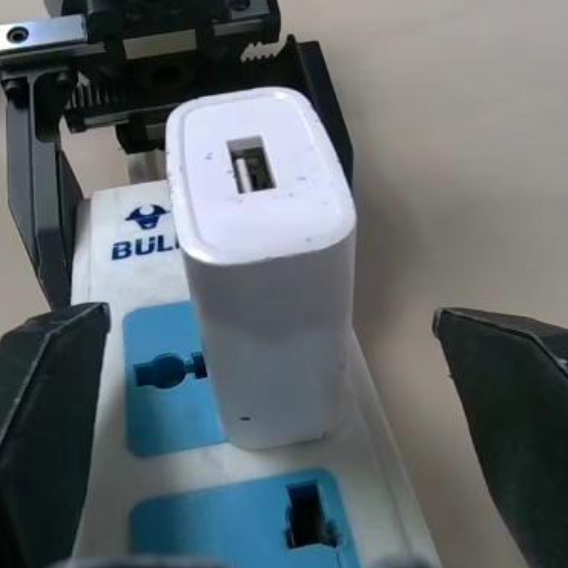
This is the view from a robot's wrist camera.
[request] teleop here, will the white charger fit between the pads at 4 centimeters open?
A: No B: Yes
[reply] B
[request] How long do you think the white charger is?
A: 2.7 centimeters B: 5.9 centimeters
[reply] B
